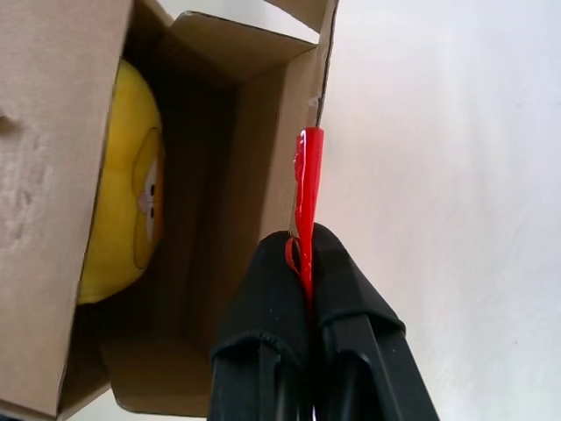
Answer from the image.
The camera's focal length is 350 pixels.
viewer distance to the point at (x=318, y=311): 6cm.
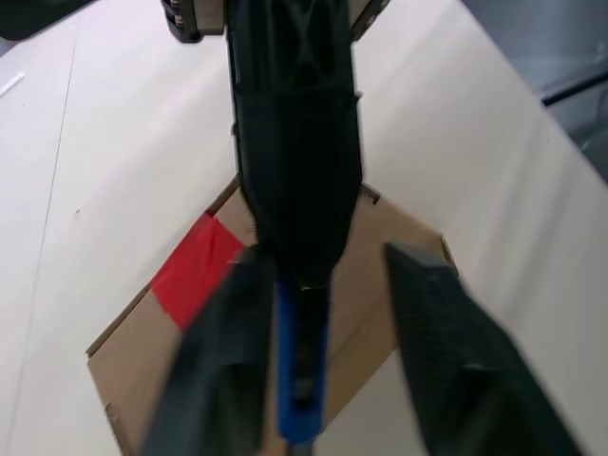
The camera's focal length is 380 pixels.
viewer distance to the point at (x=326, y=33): 8cm.
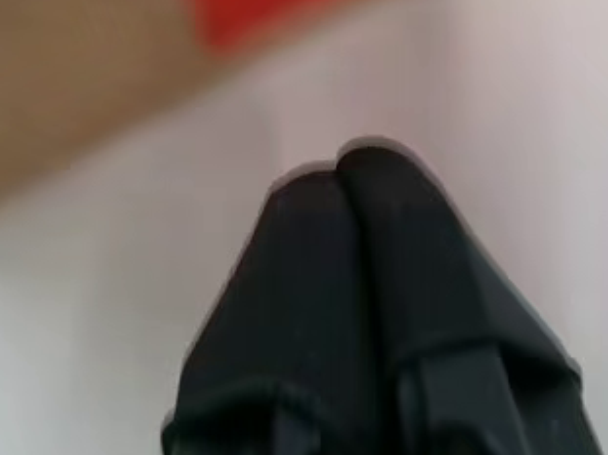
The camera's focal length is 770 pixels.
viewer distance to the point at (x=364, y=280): 7cm.
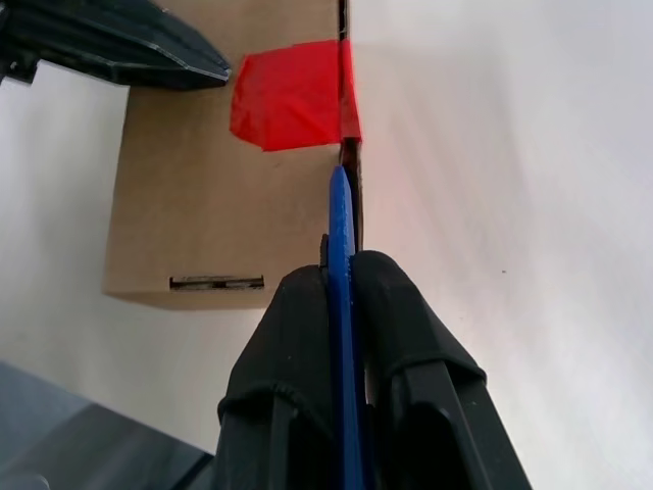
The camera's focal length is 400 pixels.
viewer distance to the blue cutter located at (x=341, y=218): 10cm.
